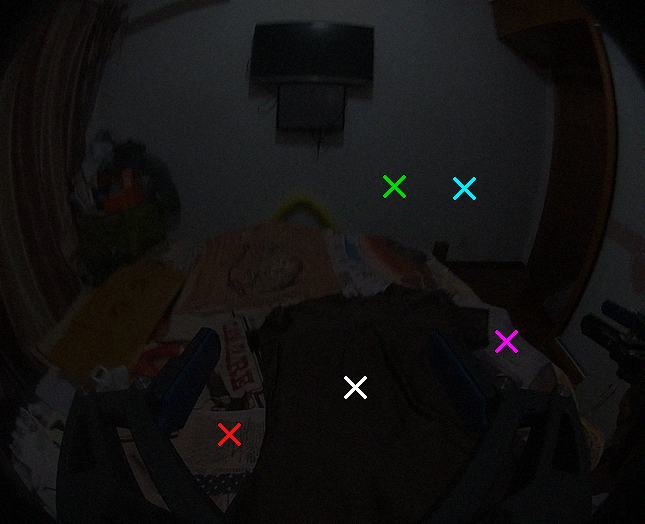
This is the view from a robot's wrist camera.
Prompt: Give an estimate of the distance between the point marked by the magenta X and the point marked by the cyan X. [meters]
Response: 1.541 m.

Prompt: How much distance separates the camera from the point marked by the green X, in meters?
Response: 1.539 m.

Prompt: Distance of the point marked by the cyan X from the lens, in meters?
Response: 1.562 m.

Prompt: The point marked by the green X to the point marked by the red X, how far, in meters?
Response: 1.592 m.

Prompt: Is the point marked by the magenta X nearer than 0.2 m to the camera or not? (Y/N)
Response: N.

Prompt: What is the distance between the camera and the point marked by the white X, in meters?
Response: 0.312 m.

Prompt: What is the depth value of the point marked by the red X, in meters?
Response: 0.240 m.

